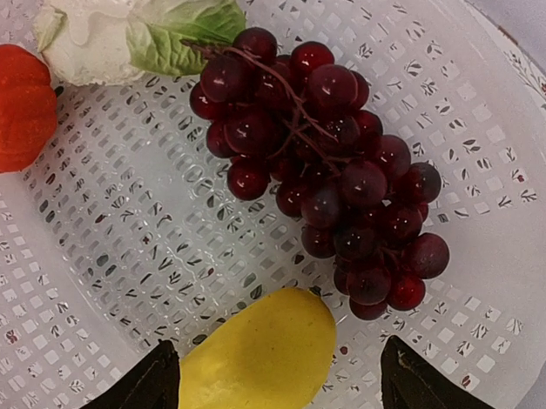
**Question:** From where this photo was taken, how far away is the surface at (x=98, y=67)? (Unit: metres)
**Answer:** ~0.125 metres

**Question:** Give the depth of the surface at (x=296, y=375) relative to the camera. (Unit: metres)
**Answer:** ~0.115 metres

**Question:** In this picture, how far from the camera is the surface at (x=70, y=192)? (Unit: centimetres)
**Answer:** ~16.6 centimetres

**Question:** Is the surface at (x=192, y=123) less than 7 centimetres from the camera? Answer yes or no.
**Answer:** No

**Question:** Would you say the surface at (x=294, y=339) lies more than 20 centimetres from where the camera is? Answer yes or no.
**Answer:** No

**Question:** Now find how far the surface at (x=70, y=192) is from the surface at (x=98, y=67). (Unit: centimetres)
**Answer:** ~8.8 centimetres

